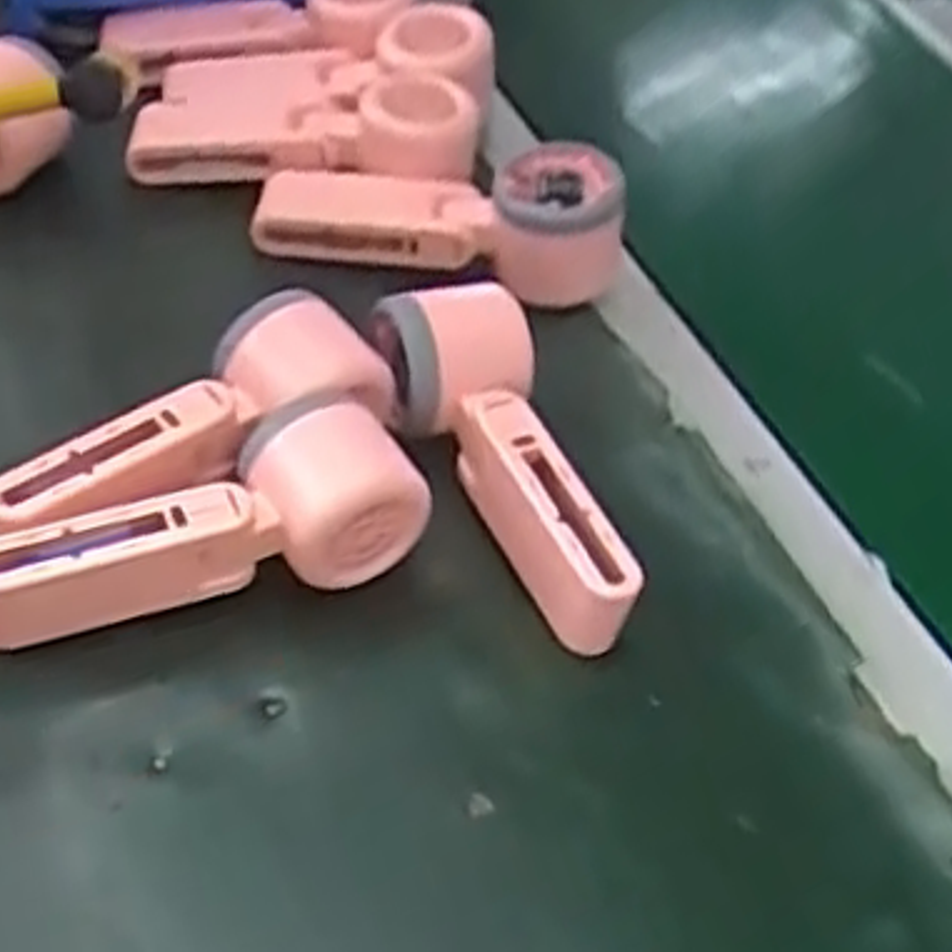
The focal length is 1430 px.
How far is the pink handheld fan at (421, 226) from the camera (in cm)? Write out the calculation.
Opposite edges: (250, 224), (623, 224)
Real size ≈ 17.2 cm
Size in the image = 623 - 250 = 373 px
Distance from the camera = focal length × real size / size in the image = 1430 × 17.2 / 373 = 65.9 cm
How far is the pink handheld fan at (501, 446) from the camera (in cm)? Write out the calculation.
Opposite edges: (424, 289), (592, 656)
Real size ≈ 15.7 cm
Size in the image = √((592 - 424)² + (656 - 289)²) = 404 px
Distance from the camera = focal length × real size / size in the image = 1430 × 15.7 / 404 = 55.6 cm
